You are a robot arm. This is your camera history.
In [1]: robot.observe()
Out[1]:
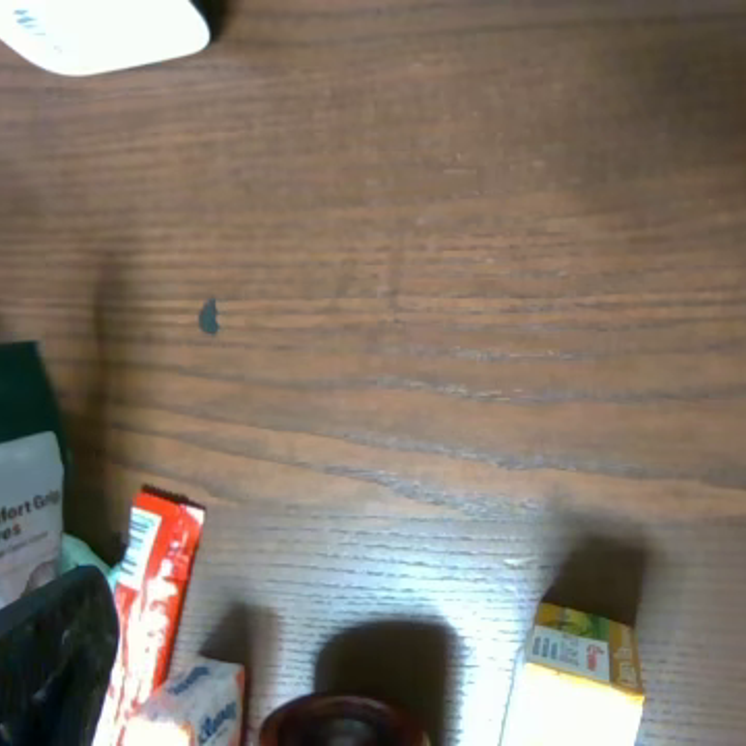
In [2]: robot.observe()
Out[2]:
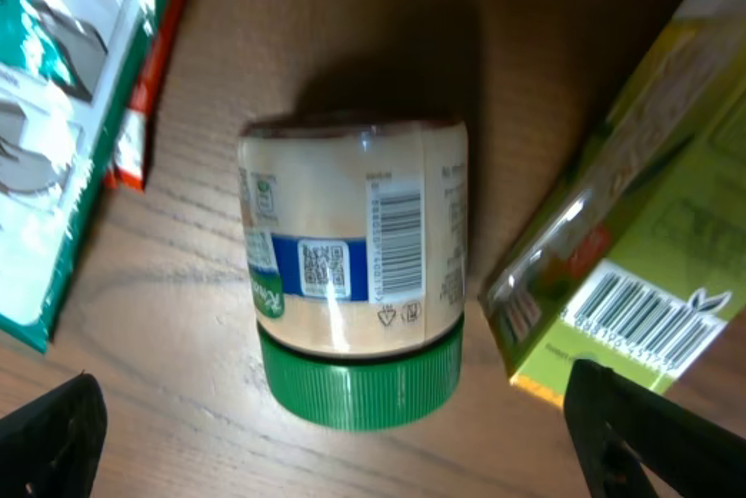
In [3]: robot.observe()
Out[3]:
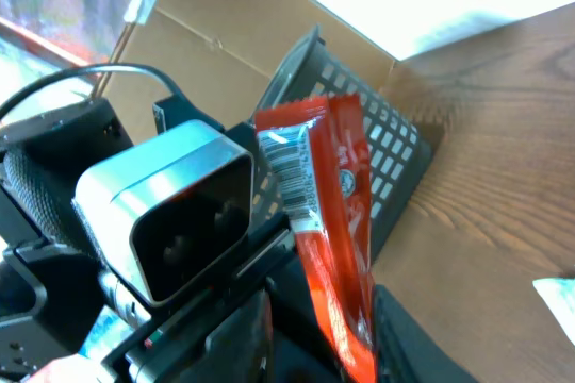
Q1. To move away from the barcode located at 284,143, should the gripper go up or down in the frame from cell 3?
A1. Down.

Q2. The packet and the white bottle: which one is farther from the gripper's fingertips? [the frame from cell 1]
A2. The white bottle.

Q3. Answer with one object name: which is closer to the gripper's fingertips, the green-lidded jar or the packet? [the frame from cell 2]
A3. The green-lidded jar.

